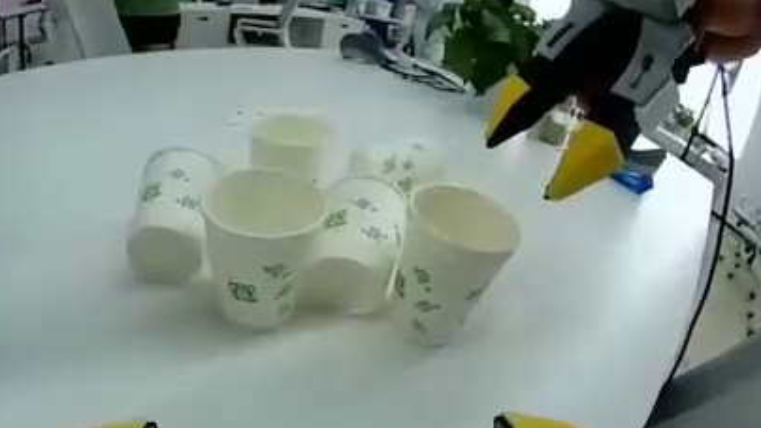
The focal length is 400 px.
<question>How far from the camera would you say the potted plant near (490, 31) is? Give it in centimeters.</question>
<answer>About 69.1 cm.</answer>
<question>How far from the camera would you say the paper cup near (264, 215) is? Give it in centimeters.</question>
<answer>About 24.3 cm.</answer>
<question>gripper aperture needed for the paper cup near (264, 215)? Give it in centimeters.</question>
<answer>Around 5.8 cm across.</answer>
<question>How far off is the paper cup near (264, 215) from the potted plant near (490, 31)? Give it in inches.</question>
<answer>roughly 28.4 in</answer>
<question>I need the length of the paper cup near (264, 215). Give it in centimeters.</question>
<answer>9.5 cm.</answer>
